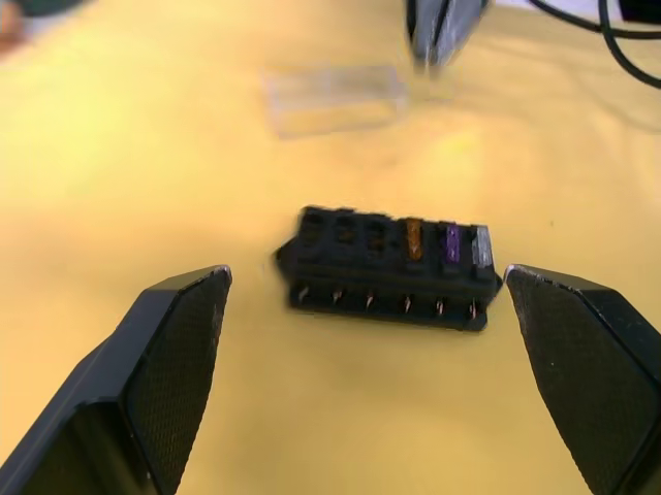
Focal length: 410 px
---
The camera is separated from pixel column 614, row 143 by 258 millimetres.
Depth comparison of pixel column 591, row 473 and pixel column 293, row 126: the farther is pixel column 293, row 126.
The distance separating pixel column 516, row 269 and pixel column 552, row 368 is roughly 25 millimetres.
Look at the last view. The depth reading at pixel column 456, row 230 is 176 millimetres.
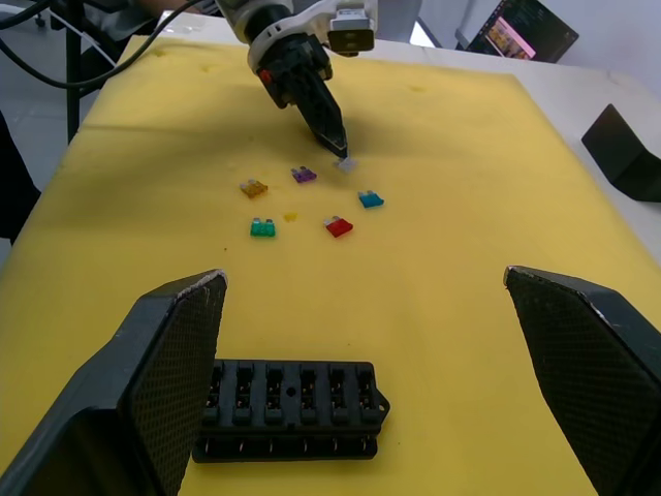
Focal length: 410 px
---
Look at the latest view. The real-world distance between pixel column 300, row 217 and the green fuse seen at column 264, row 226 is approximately 34 millimetres.
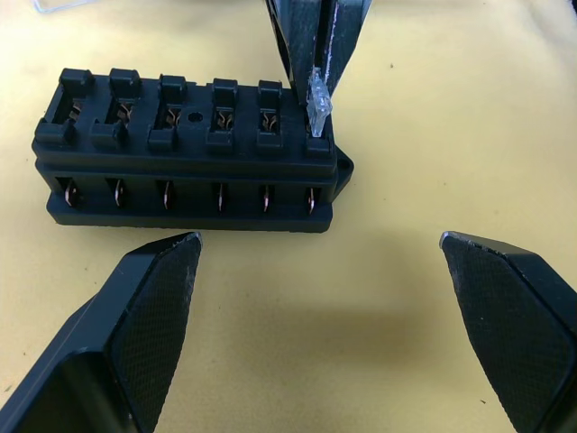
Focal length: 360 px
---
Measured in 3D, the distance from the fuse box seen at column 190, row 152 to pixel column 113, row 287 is 48 millimetres.
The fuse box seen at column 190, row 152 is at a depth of 103 millimetres.
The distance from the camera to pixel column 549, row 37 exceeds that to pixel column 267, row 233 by 71 millimetres.
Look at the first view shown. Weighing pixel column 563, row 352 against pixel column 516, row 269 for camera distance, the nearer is pixel column 563, row 352.
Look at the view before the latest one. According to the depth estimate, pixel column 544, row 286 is 86 millimetres from the camera.
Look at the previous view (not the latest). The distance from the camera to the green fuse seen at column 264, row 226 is 308 millimetres.
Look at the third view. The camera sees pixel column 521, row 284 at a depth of 69 millimetres.
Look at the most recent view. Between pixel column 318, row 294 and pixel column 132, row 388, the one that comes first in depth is pixel column 132, row 388.
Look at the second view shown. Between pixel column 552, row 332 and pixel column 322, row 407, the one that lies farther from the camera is pixel column 322, row 407.
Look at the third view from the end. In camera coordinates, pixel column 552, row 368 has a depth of 82 millimetres.
